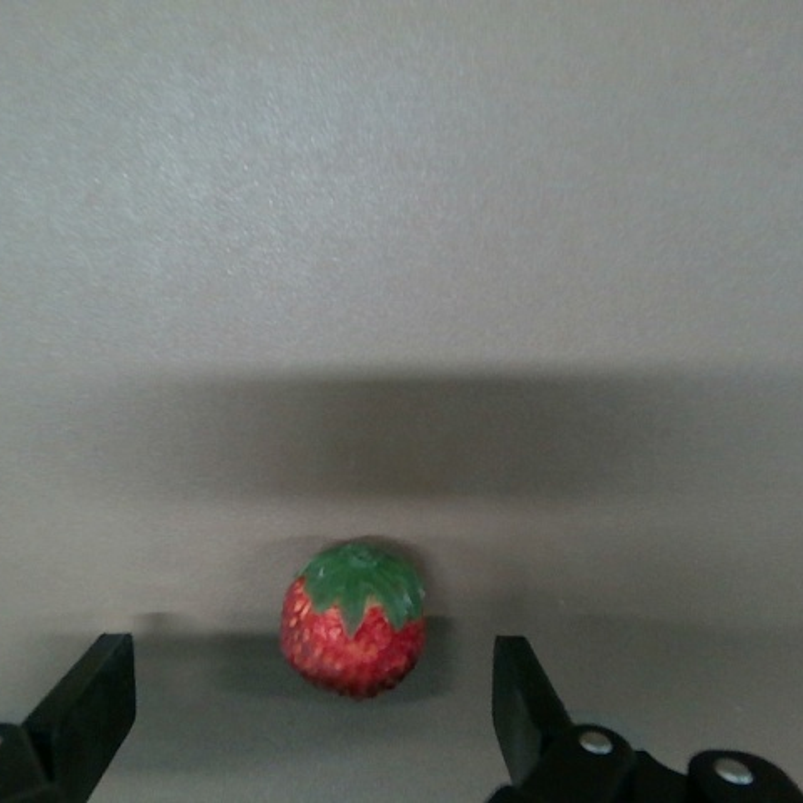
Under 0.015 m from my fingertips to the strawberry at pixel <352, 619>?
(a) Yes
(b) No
b

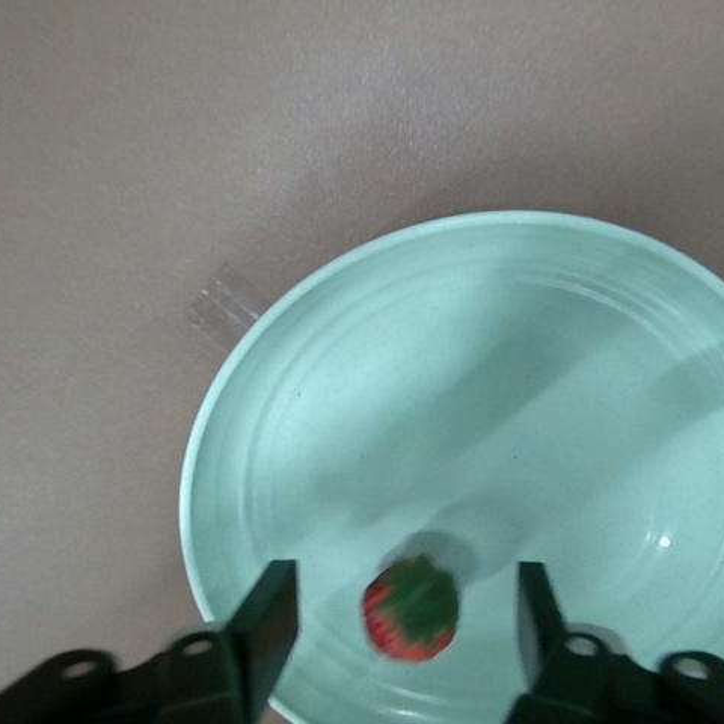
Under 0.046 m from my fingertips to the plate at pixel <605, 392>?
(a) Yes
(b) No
b

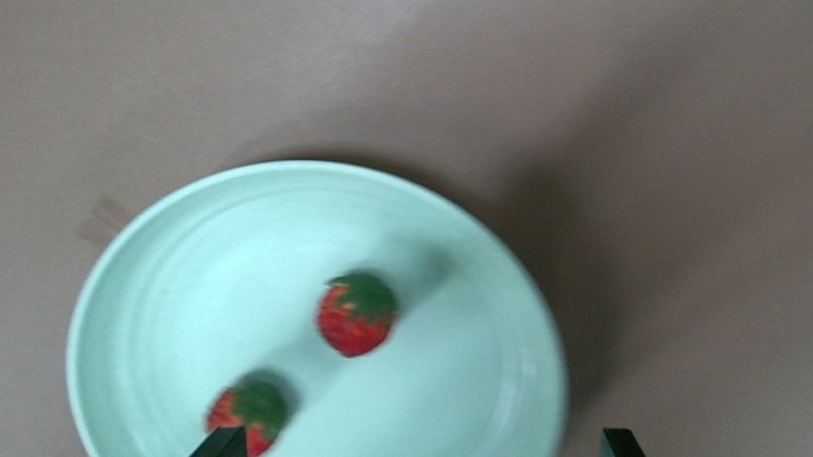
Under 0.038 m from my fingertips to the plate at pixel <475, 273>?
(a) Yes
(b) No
b

